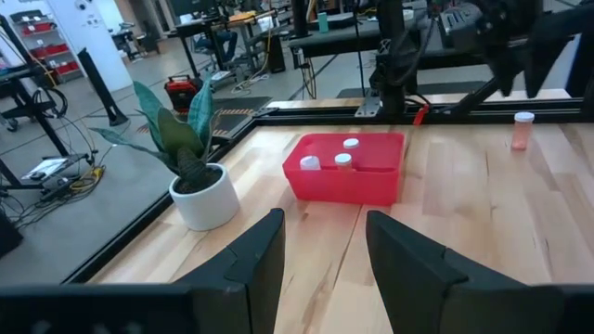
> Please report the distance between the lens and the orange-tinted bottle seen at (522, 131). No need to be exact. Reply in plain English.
In camera coordinates, the orange-tinted bottle seen at (522, 131) has a depth of 0.50 metres.
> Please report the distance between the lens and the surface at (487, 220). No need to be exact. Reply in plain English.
In camera coordinates, the surface at (487, 220) has a depth of 0.39 metres.
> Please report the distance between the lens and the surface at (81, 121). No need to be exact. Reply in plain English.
In camera coordinates, the surface at (81, 121) has a depth of 3.79 metres.
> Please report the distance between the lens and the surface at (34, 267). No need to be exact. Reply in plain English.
In camera coordinates, the surface at (34, 267) has a depth of 1.83 metres.
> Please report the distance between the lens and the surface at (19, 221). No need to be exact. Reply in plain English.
In camera coordinates, the surface at (19, 221) has a depth of 2.31 metres.
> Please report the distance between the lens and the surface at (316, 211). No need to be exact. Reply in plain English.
In camera coordinates, the surface at (316, 211) has a depth of 0.47 metres.
